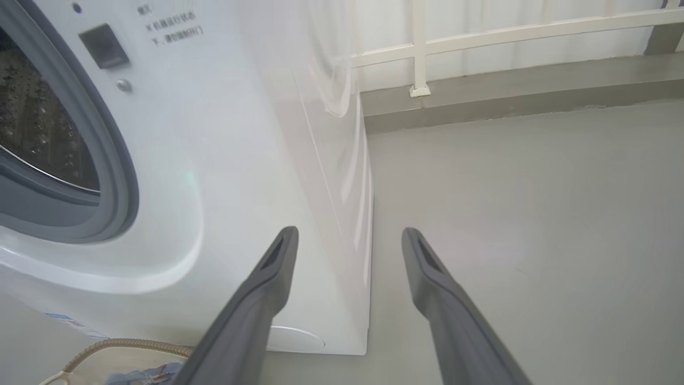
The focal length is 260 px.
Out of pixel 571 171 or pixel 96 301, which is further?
pixel 571 171

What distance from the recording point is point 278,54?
15.1 cm

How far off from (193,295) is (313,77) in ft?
0.90

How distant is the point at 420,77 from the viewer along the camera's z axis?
2.903 ft

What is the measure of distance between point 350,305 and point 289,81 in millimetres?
243

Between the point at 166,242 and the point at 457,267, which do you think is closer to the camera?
the point at 166,242

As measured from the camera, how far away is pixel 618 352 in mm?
333

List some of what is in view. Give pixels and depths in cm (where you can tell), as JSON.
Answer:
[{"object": "white railing", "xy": [481, 35], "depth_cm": 77.4}, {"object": "steel drum", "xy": [37, 123]}]

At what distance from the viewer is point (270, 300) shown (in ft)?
0.23

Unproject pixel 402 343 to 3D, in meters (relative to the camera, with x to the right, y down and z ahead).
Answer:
(0.098, 0.233, 0.404)

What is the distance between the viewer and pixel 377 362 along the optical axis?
392 mm

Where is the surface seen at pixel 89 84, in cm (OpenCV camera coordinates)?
(-16.2, -7.1, 16.0)

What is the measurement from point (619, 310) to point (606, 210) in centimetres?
23.4

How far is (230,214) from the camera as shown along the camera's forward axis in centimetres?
19.9

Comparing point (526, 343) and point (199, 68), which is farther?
point (526, 343)

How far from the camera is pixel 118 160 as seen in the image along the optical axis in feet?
0.65

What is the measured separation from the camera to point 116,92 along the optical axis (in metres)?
0.16

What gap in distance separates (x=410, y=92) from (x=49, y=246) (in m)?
0.97
